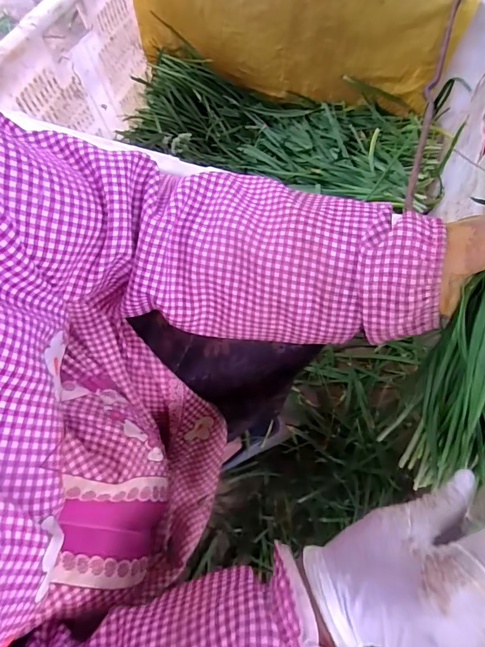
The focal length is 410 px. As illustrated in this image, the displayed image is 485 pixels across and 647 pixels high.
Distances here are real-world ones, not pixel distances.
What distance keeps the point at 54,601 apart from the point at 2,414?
0.474 ft

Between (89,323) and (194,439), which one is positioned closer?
(89,323)

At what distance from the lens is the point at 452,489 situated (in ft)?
0.842

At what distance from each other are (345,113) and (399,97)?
104 millimetres

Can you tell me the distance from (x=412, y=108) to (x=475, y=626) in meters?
0.765

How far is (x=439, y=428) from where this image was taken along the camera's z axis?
1.044ft

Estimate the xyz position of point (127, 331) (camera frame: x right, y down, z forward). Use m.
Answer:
(-0.106, 0.004, 0.397)

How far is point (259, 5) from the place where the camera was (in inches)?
24.76

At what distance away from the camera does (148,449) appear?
35.7 centimetres

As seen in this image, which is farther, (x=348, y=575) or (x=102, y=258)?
(x=102, y=258)

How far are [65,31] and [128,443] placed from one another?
3.992 feet

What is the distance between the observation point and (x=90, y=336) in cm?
39.1

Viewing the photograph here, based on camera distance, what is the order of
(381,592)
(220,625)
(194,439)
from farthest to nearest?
(194,439) > (220,625) > (381,592)

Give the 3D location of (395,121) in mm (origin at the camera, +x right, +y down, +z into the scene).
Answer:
(296, -392, 718)

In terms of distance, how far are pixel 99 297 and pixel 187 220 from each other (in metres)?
0.109

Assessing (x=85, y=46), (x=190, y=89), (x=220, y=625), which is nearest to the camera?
(x=220, y=625)

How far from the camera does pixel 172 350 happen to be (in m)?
0.392

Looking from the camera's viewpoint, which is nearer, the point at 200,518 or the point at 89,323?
the point at 89,323

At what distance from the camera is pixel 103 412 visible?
0.353 m

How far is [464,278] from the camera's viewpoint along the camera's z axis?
0.911 feet

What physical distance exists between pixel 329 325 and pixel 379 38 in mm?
603

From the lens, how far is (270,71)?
75.3 centimetres

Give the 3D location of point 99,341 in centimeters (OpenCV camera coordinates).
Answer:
(-12.9, 1.2, 39.1)
